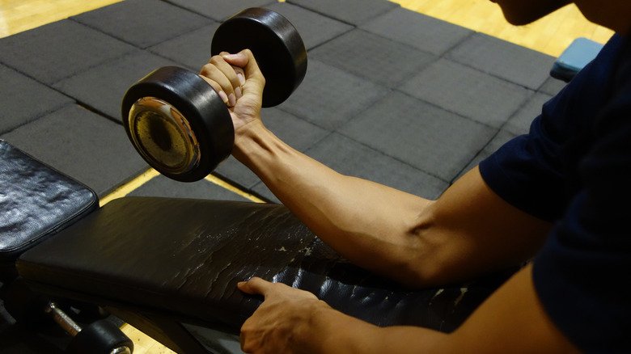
Query: Depth to the padded seat cushion at (220, 258), please. Reply in plain English.
Result: The distance between the camera and the padded seat cushion at (220, 258) comes out to 116.7 centimeters.
Query: I'd like to know the width of the dumbbell at (197, 108). Reply in plain English.
Result: The dumbbell at (197, 108) has a width of 12.4 centimeters.
Query: Could you work out the distance between the padded seat cushion at (220, 258) and the dumbbell at (197, 108)? Reply in plain English.
Result: A string stretched from the padded seat cushion at (220, 258) to the dumbbell at (197, 108) would measure 19.1 centimeters.
Query: What's the depth of the dumbbell at (197, 108) in this frame? Reply in plain English.
Result: The photo places the dumbbell at (197, 108) at a depth of 112.8 centimeters.
